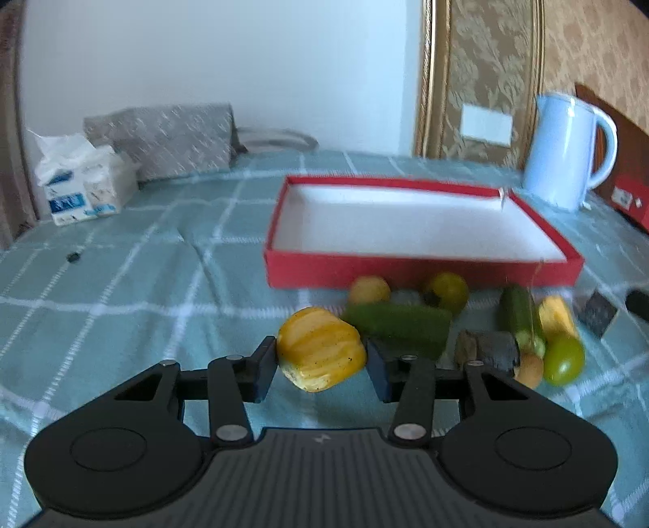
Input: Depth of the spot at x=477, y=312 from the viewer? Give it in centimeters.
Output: 21.7
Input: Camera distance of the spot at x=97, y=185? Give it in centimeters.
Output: 32.2
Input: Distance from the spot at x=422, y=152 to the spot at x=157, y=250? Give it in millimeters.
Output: 652
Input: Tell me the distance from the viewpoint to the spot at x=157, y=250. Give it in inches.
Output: 10.8
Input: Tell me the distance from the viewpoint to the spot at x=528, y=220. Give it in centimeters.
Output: 32.6
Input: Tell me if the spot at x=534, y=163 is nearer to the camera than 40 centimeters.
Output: no
